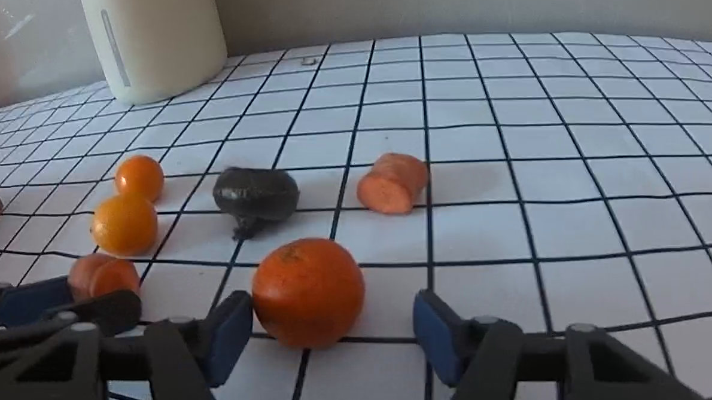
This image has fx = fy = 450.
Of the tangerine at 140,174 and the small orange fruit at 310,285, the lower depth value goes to the small orange fruit.
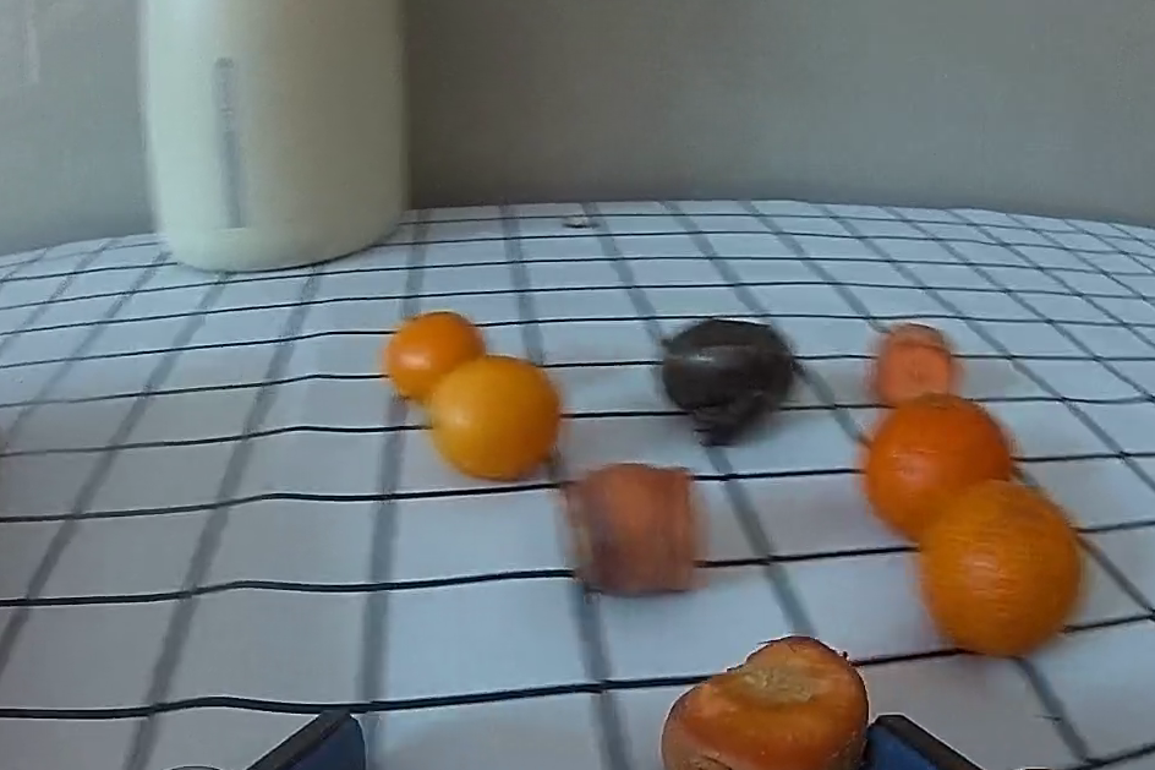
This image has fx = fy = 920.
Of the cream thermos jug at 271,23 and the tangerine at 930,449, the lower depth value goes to the tangerine.
